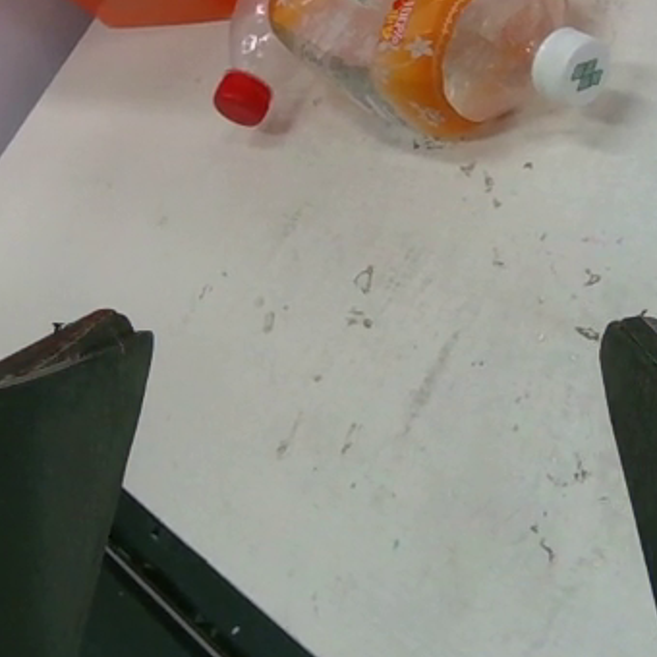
(1) What sign is the white cap at x=572, y=57's horizontal offset from centre if rightward counts as positive, negative or positive?
Solution: positive
(2) If the aim is to nudge the red cap at x=242, y=95 so it ends up further from the white cap at x=572, y=57, should the gripper contact the red cap at x=242, y=95 on its left or right side from the camera's perspective?
Solution: right
